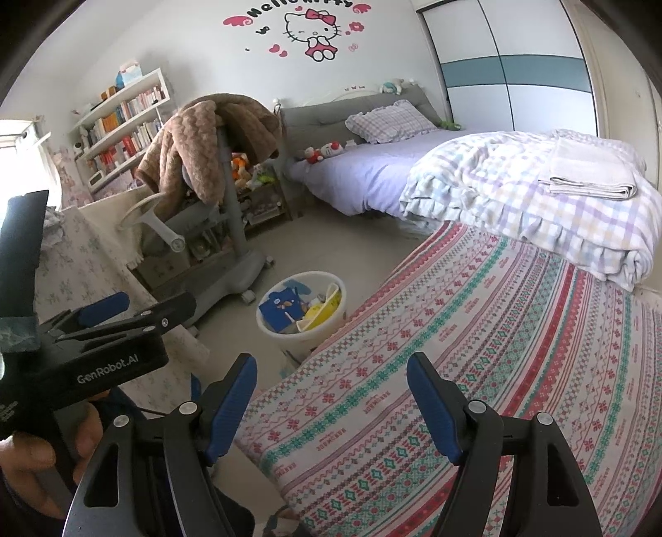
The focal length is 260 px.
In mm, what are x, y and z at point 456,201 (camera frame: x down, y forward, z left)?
(-210, 524, -291)

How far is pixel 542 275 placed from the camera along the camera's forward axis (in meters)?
0.345

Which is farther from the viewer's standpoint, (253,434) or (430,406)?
(253,434)

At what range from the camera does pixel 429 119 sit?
5.866 feet

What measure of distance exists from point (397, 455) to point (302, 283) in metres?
0.420

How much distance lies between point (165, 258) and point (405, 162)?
5.262 feet

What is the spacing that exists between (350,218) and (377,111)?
3.251 ft

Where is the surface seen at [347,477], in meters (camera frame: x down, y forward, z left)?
(0.196, 0.214, -0.016)

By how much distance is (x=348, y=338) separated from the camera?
376mm

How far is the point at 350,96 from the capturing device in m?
1.722

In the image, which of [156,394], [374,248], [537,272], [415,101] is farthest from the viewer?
[415,101]

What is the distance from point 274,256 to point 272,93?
4.472 feet

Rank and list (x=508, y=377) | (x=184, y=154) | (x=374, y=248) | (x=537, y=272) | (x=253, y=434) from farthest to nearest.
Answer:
(x=374, y=248) > (x=184, y=154) > (x=537, y=272) > (x=253, y=434) > (x=508, y=377)

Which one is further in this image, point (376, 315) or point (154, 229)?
point (154, 229)

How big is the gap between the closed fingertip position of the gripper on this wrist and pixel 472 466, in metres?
0.089

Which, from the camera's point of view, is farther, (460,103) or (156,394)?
(460,103)

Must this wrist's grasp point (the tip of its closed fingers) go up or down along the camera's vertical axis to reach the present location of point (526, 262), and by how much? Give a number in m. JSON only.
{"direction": "up", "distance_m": 0.089}

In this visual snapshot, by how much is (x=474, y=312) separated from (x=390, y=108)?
2005 mm

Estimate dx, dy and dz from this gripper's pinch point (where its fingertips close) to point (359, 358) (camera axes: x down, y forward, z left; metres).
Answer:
(0.058, 0.212, -0.037)

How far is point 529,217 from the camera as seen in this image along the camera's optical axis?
14.10 inches

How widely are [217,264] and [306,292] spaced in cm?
92.4

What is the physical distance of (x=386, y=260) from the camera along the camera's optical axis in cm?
107.9

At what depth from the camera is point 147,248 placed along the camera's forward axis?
835 millimetres

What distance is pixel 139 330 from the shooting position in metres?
0.098

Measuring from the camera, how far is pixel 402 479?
7.76 inches

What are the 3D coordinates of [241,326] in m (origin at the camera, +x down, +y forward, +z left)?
(0.148, 0.980, 0.367)

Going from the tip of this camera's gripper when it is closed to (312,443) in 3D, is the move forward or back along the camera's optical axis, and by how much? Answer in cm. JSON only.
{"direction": "forward", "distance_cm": 12.7}
